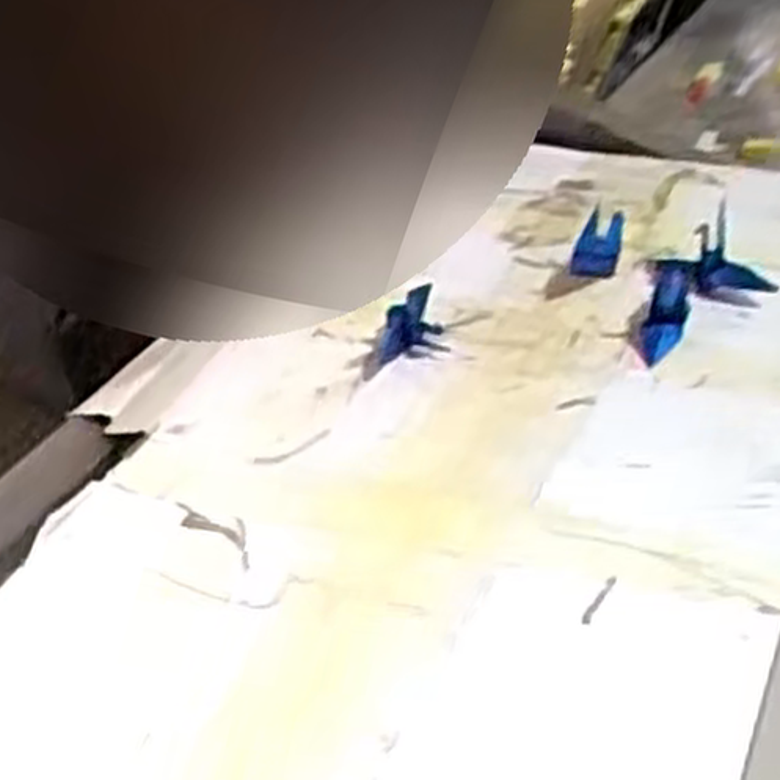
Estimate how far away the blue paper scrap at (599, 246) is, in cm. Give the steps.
Opposite edges: (596, 205), (575, 277)
Physical span ~ 4.2 cm
Apparent span = sqrt((596 - 575)**2 + (277 - 205)**2) = 75 px
Focal length ~ 1250 px
Depth = focal length * physical span / apparent span = 1250 * 4.2 / 75 = 70.0 cm
